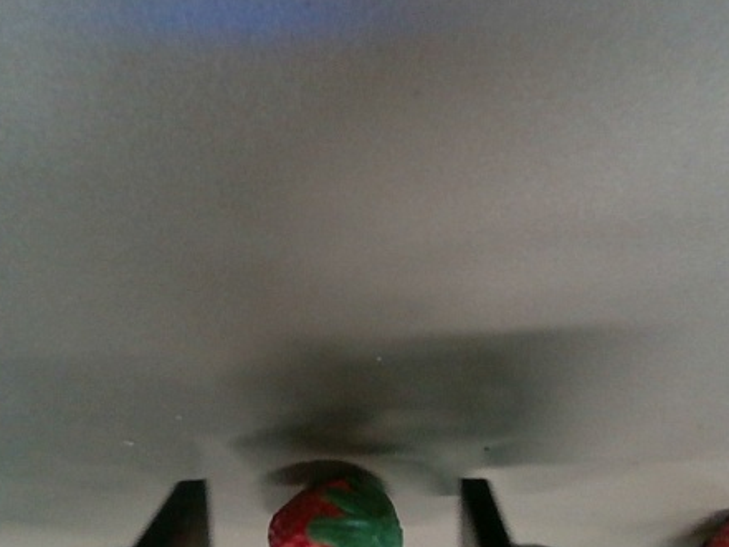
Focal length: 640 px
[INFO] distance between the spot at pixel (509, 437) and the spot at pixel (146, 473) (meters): 0.099
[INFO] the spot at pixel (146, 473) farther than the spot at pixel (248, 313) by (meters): 0.042
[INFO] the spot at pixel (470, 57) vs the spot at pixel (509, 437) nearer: spot at pixel (470, 57)
